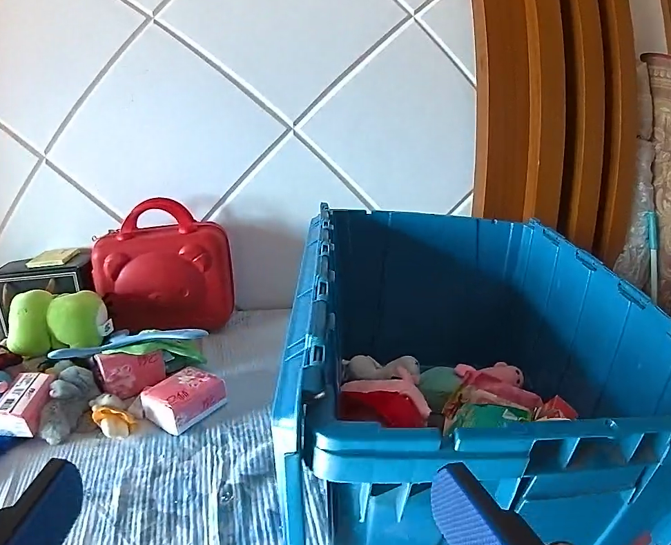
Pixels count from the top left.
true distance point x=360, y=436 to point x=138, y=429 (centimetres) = 52.9
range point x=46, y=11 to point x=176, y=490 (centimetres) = 108.0
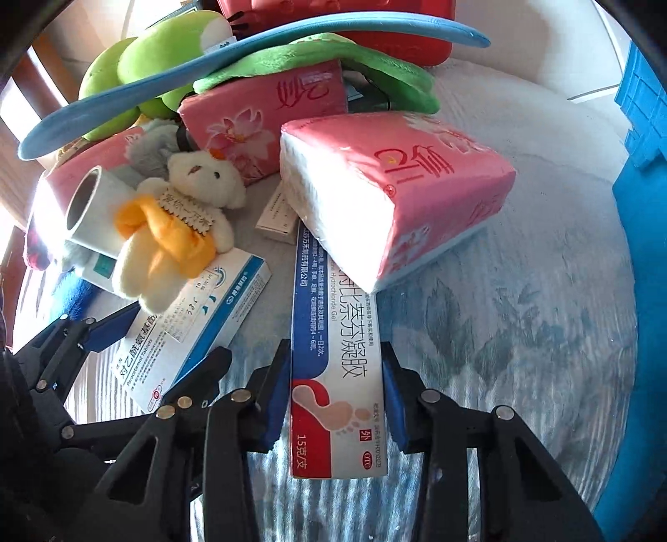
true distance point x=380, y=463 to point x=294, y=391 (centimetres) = 4.7
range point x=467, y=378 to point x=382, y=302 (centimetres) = 6.8
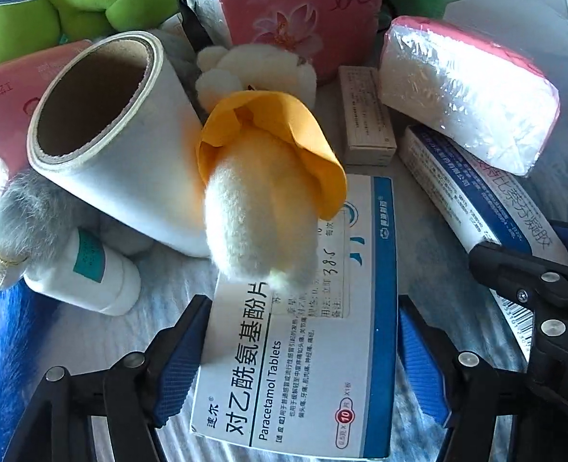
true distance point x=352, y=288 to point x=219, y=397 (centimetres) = 6.4
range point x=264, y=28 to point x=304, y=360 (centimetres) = 13.8
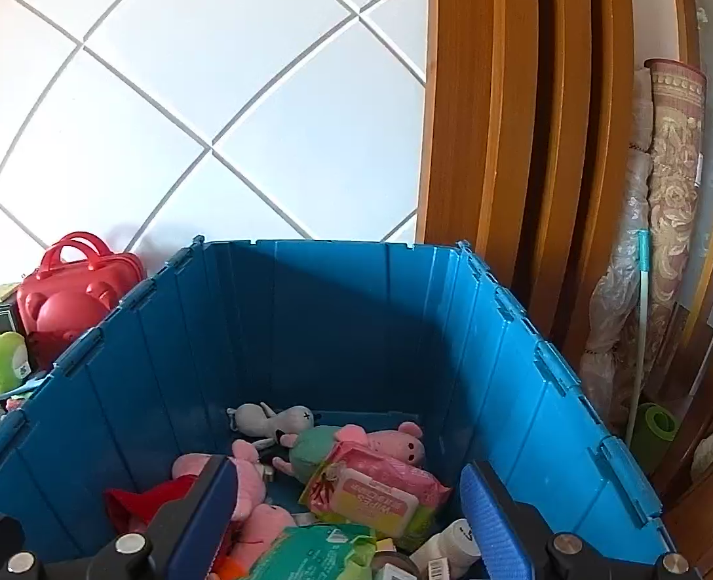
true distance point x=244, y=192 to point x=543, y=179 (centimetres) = 63.5
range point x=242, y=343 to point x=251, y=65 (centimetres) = 56.6
